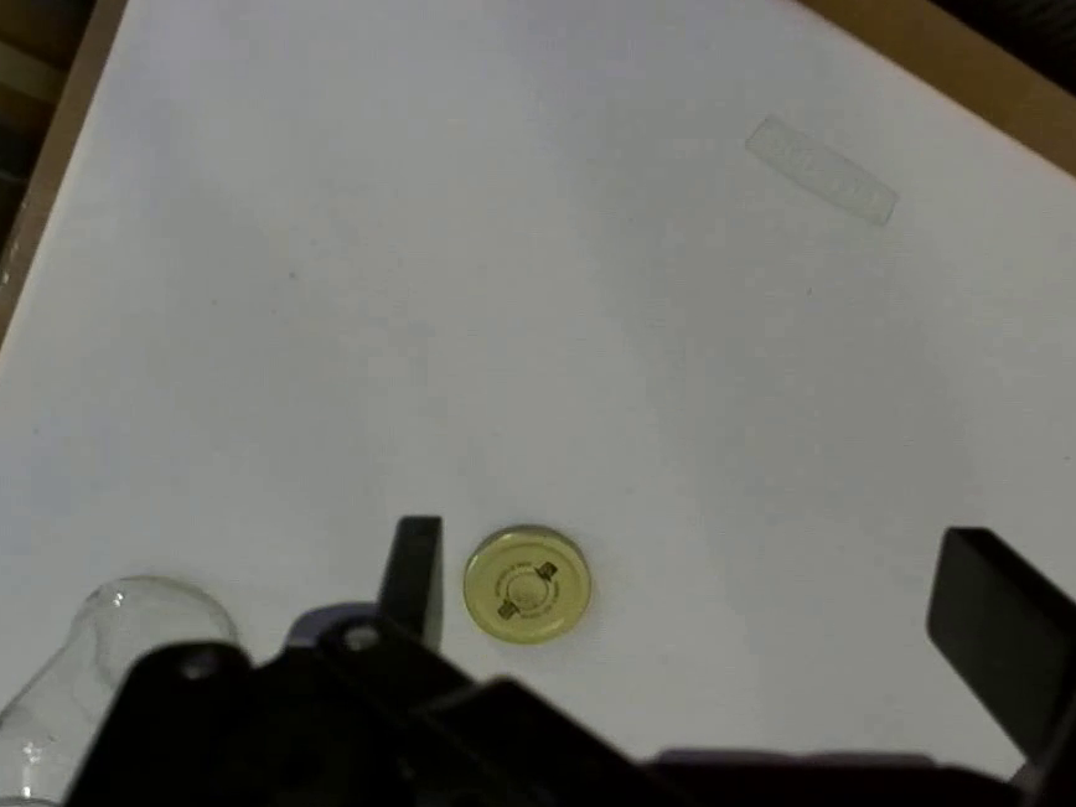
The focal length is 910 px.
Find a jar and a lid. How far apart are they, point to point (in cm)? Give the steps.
Jar: pixel (37, 730), depth ≈ 33.9 cm
Lid: pixel (528, 584), depth ≈ 46.3 cm
Offset in the image plane ≈ 18.6 cm
Depth offset = 46.3 - 33.9 = 12.4 cm
Straight-line distance = √(offset in the image plane² + depth offset²) = √(18.6² + 12.4²) = 22.4 cm
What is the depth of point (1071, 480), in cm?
47.1
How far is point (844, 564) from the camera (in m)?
0.480
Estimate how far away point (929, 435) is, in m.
0.457
